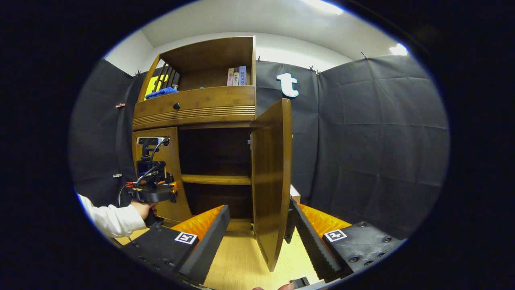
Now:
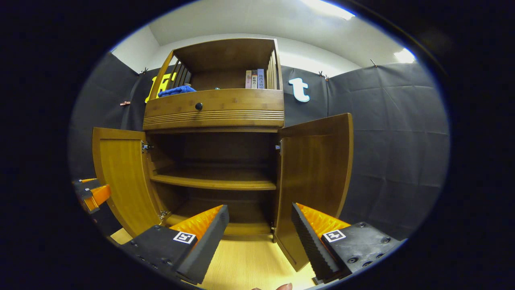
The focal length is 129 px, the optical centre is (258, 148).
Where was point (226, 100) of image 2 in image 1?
[200, 99]
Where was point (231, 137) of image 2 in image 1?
[217, 134]
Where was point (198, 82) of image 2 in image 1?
[186, 82]
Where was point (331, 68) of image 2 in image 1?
[325, 63]
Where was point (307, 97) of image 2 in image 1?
[296, 92]
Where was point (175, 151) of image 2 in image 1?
hidden
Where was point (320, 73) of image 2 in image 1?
[310, 68]
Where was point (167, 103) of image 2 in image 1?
[152, 104]
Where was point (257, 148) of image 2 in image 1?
[243, 144]
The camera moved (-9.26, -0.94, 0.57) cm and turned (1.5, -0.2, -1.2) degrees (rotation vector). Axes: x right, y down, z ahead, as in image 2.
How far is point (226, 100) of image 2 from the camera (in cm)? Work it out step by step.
In image 1: (200, 99)
Lens distortion: too large to triangulate
Depth by eye ≈ 40.1 cm
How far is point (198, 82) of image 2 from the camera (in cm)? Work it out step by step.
In image 1: (186, 82)
Lens distortion: too large to triangulate
Depth by eye ≈ 75.7 cm
